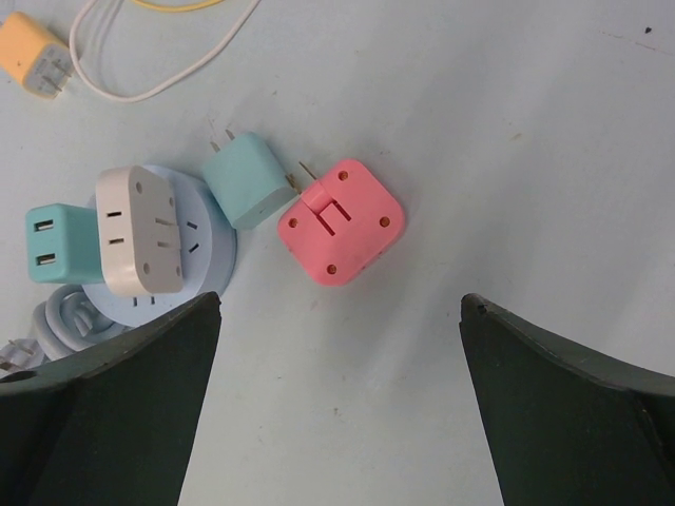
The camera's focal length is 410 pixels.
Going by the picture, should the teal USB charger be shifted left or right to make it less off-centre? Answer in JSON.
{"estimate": "right"}
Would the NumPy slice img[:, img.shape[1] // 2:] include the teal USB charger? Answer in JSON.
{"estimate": "no"}
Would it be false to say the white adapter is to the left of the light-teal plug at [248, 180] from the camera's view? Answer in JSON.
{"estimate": "no"}
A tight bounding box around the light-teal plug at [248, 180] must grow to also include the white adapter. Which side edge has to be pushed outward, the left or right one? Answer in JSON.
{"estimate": "left"}
